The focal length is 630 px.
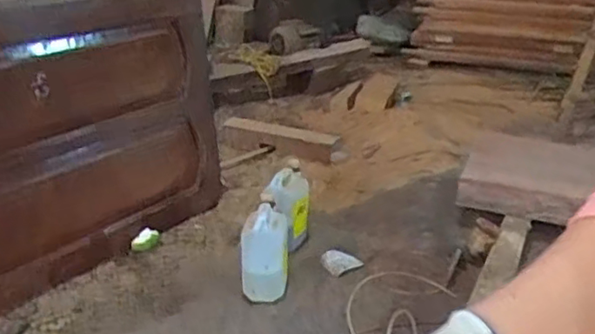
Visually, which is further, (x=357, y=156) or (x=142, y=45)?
(x=357, y=156)

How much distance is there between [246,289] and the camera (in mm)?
1888

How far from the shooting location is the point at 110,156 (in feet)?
6.650

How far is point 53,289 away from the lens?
194.8 cm

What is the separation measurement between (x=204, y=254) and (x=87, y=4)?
918mm

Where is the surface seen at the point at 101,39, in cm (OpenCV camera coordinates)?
(-62.5, -40.6, 199.1)

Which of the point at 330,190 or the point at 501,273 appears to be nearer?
the point at 501,273

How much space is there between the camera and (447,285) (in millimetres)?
2008

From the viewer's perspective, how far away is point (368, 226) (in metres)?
2.436

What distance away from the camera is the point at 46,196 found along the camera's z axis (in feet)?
6.058

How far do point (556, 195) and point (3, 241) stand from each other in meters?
1.861

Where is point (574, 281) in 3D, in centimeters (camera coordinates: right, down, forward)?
(14.4, 5.9, 32.4)

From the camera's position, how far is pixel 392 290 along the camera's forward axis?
1.976m

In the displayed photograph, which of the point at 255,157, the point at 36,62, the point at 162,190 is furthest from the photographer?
the point at 255,157

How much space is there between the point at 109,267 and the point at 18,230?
36.3 centimetres

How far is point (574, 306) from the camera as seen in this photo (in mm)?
320

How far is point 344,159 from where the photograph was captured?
2929mm

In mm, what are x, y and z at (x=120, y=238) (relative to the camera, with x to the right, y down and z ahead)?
(-606, 246, 2140)

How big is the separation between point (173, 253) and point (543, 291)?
1.980 metres

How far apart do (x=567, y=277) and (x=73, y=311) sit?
179.1 centimetres

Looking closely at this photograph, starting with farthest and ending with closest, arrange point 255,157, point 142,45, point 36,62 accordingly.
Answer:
point 255,157, point 142,45, point 36,62

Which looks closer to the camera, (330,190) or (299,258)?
(299,258)

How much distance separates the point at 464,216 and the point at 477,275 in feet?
1.198
